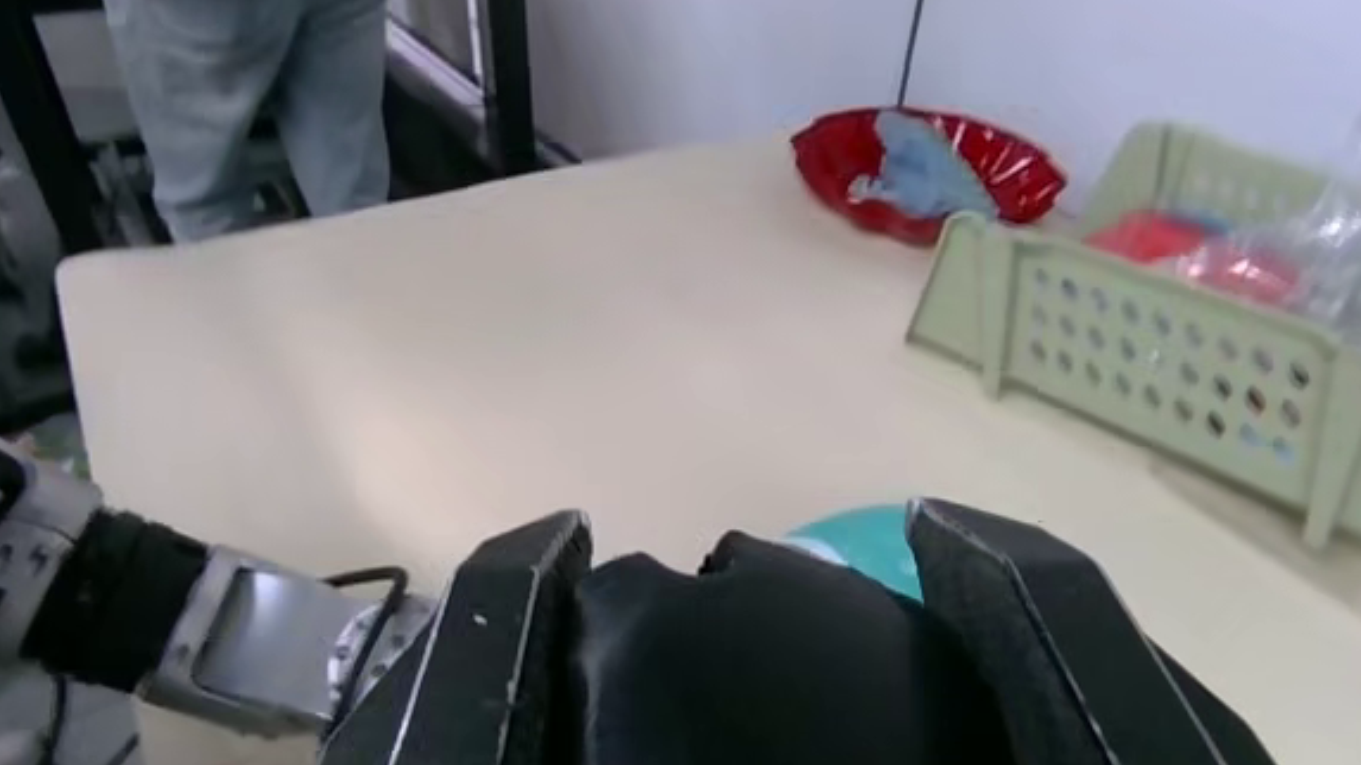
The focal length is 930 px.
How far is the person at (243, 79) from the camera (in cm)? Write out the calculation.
True size ≈ 33.1 cm
Opposite edges: (124, 79), (383, 79)
Size in pixels = 383 - 124 = 259 px
Distance = focal length * true size / size in pixels = 930 * 33.1 / 259 = 118.9 cm
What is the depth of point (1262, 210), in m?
0.66
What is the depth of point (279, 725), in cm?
34.8
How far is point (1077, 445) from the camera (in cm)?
57.4
